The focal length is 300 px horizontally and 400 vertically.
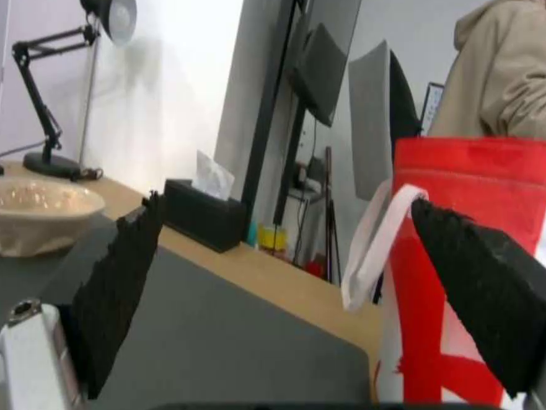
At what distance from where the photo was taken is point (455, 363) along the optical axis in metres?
0.249

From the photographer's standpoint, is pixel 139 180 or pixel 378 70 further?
pixel 378 70

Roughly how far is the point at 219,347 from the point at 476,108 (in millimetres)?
1036

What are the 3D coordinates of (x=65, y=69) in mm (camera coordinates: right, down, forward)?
(-780, -381, 1090)

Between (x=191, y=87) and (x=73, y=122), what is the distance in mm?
511

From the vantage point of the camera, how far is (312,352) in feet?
1.668

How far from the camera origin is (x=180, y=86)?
0.973m

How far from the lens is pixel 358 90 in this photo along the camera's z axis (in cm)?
188.8

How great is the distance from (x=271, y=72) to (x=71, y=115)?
2.501 ft

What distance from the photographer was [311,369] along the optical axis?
472 mm

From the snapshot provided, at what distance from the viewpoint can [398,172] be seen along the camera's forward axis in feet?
1.009

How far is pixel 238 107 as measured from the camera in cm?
104.0

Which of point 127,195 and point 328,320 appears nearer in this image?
point 328,320

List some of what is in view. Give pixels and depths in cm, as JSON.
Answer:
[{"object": "beige translucent lidded bowl", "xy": [30, 222], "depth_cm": 46.5}, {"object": "white-and-red takeout bag", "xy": [425, 286], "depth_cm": 26.8}]

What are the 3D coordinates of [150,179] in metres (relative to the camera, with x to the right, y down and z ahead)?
(-0.429, -0.066, 1.029)

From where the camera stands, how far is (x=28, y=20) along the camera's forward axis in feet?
3.676

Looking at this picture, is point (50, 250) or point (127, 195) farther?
point (127, 195)

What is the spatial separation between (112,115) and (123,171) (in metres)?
0.160
